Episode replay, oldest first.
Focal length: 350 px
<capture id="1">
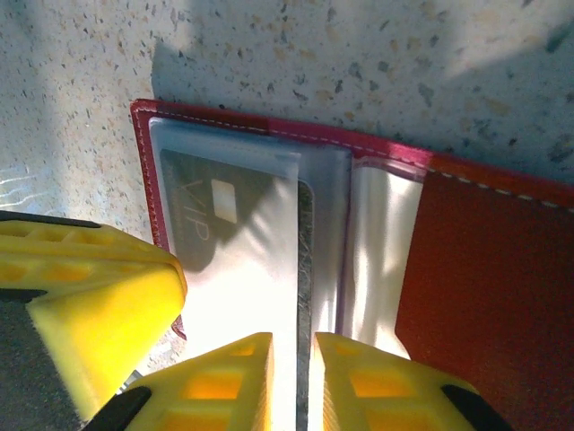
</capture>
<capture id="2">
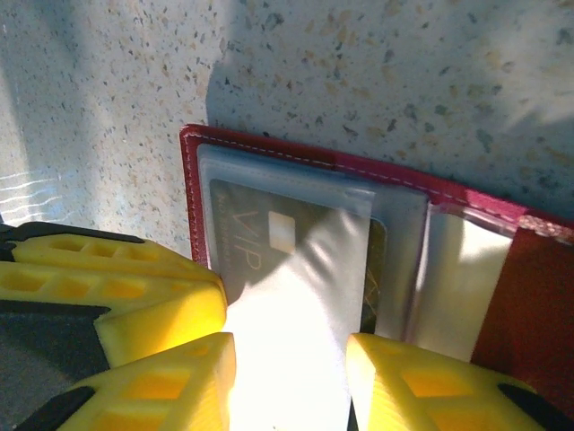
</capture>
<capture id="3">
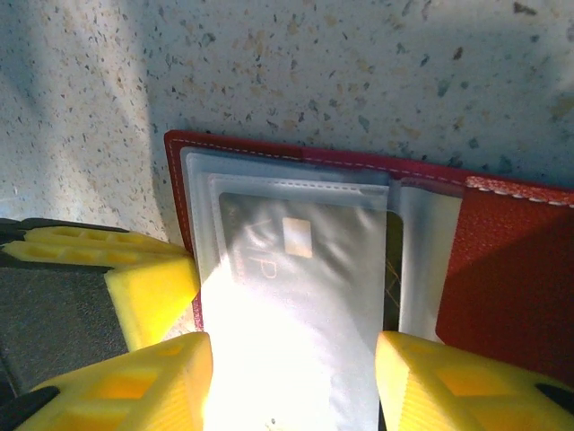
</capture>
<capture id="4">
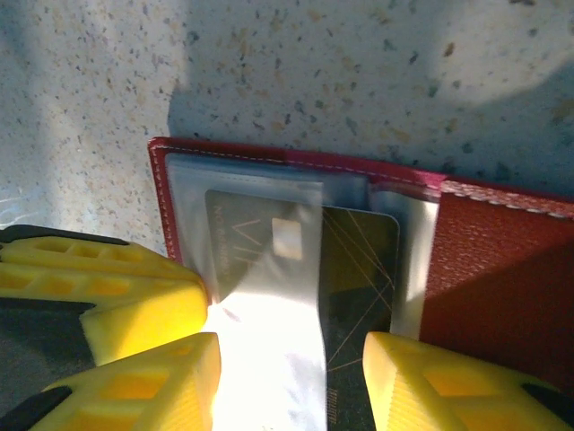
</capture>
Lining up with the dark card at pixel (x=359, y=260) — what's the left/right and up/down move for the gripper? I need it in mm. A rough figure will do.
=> 15 right, 27 up
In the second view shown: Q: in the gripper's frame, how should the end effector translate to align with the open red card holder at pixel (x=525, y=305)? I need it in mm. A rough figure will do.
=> 43 right, 29 up
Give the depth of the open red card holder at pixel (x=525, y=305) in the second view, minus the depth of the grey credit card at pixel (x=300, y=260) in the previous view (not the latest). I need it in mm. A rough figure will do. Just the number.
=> -46
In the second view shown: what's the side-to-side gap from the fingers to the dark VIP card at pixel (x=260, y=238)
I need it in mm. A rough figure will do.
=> 10 left
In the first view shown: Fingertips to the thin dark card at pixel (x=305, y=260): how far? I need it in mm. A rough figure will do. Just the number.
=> 27
